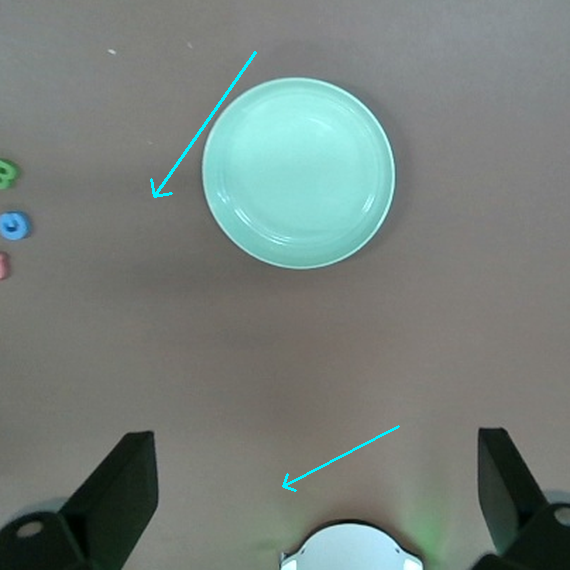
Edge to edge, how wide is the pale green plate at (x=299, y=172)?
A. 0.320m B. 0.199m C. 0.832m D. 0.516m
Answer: B
